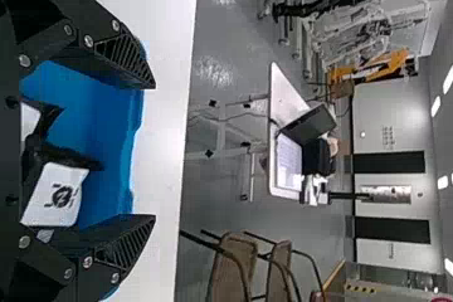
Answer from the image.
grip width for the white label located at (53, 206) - 5 cm
